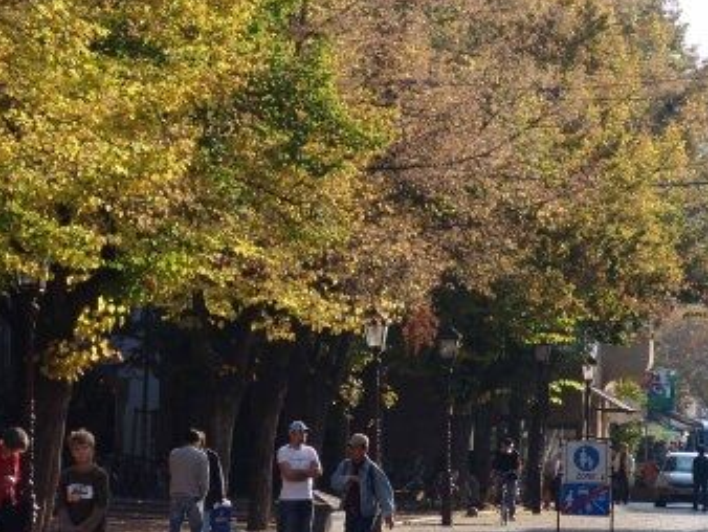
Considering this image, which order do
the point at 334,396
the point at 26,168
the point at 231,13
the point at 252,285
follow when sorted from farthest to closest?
1. the point at 334,396
2. the point at 252,285
3. the point at 231,13
4. the point at 26,168

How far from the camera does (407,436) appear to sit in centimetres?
6781

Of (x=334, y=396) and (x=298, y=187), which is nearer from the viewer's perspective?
(x=298, y=187)

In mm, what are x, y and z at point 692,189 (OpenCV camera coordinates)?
(8334, -1884, 64374)

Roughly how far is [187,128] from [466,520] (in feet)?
83.7

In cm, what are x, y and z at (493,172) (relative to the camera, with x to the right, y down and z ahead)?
(226, -151, 4237)

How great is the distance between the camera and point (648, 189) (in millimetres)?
54904

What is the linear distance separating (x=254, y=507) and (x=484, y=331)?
11180 mm

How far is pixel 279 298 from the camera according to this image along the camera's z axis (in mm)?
34867

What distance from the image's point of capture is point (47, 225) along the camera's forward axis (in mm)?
25627

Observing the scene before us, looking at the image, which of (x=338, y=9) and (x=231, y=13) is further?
(x=338, y=9)

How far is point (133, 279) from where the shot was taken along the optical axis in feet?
98.5

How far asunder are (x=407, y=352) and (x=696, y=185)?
12.4m

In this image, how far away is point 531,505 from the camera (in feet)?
204

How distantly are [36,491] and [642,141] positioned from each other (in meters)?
26.9

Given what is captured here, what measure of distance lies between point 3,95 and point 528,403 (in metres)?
37.5

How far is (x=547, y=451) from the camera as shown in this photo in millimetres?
74441

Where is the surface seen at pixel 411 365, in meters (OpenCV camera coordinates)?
(1.19, 2.06, 54.04)

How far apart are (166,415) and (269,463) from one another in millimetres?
25733

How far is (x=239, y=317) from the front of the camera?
39.6 metres

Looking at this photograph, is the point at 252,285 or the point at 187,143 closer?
the point at 187,143

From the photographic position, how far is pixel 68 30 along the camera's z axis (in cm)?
2387

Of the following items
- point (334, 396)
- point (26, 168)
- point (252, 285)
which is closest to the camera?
point (26, 168)
